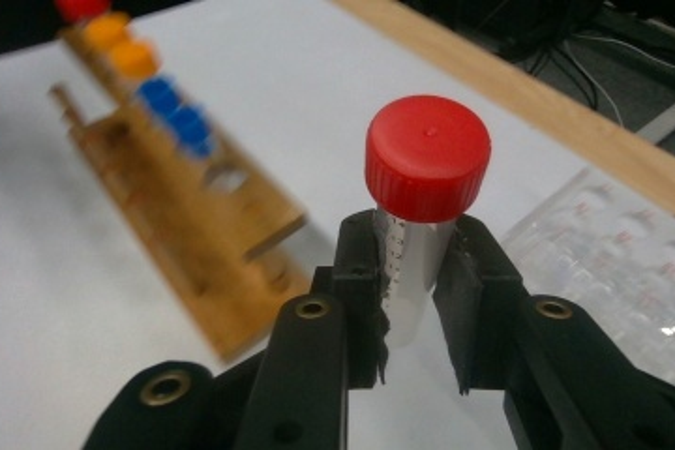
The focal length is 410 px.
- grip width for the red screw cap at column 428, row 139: 2 centimeters
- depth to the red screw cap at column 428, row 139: 6 centimeters
